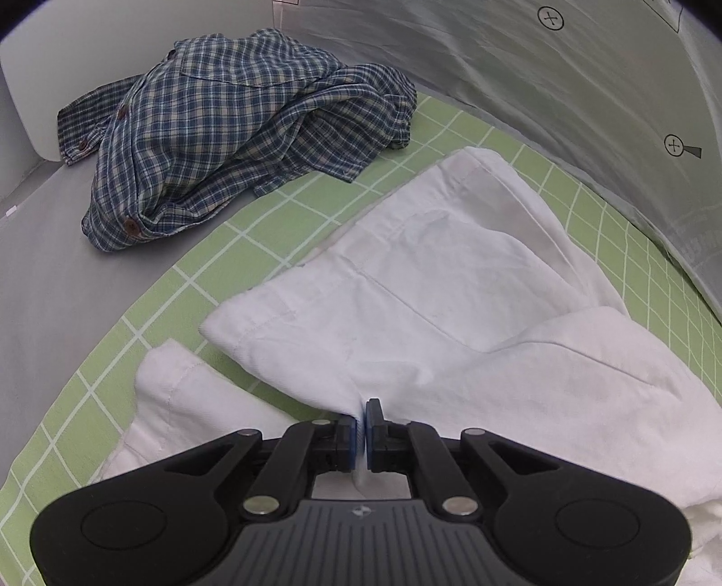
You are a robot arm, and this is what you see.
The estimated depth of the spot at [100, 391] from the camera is 0.151 m.
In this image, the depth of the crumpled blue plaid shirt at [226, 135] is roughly 0.179 m.
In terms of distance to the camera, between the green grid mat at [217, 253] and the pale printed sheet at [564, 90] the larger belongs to the pale printed sheet.
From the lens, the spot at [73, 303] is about 0.172 m away.
